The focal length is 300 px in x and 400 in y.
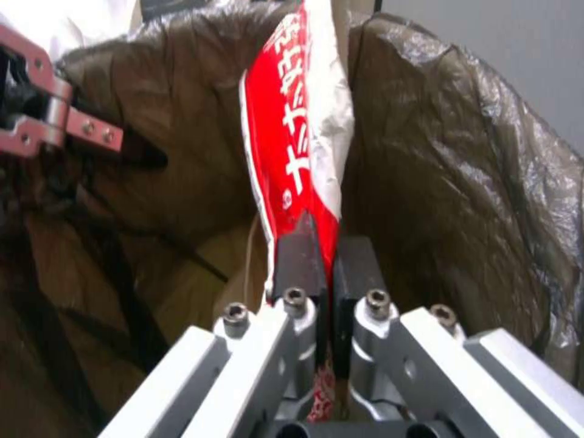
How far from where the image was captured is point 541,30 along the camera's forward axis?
0.51 metres

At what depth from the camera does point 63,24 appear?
1.729 feet

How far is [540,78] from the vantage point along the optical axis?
1.684ft

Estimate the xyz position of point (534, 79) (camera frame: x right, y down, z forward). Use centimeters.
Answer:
(43.0, -18.6, 51.9)

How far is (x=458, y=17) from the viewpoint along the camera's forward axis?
592mm

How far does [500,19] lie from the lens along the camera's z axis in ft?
1.78

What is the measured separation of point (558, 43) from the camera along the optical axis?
1.614 ft

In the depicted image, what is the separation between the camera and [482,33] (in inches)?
22.28

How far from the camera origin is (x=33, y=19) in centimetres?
50.8

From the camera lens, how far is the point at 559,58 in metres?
0.49
